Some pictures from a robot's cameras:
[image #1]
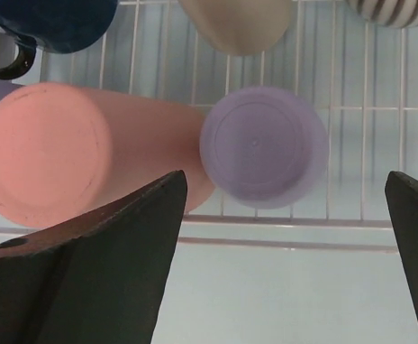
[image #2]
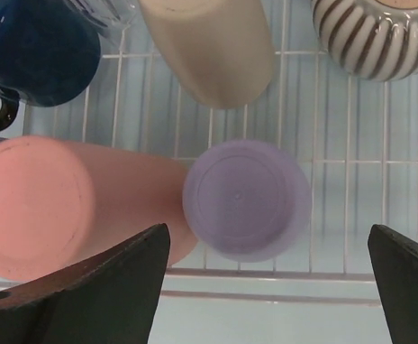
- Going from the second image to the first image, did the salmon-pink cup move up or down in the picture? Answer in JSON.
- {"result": "up"}
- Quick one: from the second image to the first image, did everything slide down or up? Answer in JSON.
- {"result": "up"}
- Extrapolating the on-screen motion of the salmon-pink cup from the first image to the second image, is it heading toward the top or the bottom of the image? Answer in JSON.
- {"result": "the bottom"}
